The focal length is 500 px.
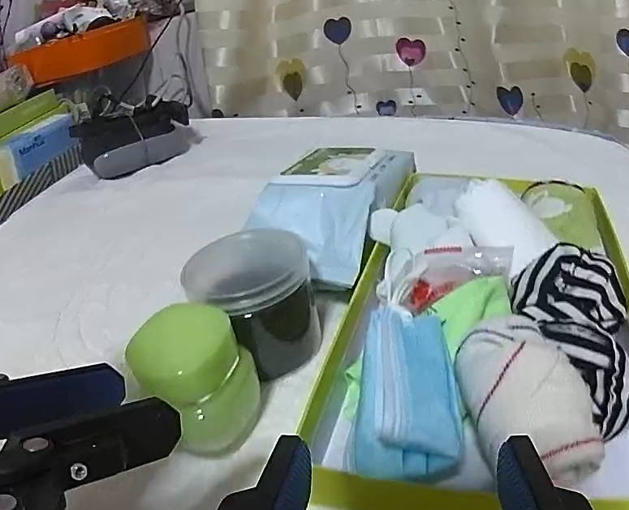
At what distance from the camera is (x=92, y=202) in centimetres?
56.0

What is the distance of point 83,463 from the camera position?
0.369 ft

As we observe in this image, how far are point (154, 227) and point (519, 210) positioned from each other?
0.330 meters

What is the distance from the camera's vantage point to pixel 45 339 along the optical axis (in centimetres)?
33.7

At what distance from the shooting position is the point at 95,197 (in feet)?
1.882

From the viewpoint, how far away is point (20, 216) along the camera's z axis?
58.2 centimetres

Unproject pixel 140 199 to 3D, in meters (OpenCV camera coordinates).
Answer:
(-0.194, -0.064, 0.532)

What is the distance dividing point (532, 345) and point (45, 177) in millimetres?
739

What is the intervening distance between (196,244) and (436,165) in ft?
0.817

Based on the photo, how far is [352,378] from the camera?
23.9 centimetres

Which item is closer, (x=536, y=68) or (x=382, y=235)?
(x=382, y=235)

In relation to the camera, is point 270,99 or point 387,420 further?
point 270,99

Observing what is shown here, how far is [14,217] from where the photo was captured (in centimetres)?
58.1

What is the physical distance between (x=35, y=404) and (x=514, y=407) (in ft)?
0.568

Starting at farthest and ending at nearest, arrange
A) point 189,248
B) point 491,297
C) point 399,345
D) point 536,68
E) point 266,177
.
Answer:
point 536,68
point 266,177
point 189,248
point 491,297
point 399,345

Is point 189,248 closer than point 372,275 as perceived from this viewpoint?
No

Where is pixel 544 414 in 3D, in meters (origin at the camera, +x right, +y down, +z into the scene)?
(0.083, 0.058, 0.162)

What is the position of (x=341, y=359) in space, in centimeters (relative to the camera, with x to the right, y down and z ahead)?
(1.3, 5.0, 23.7)

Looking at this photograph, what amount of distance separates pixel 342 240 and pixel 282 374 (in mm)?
86

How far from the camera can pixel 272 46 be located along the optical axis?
79.1 cm

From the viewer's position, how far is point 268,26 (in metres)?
0.774

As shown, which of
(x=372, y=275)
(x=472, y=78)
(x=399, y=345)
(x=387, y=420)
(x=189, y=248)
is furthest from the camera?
(x=472, y=78)

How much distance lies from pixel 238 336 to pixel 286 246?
0.184ft
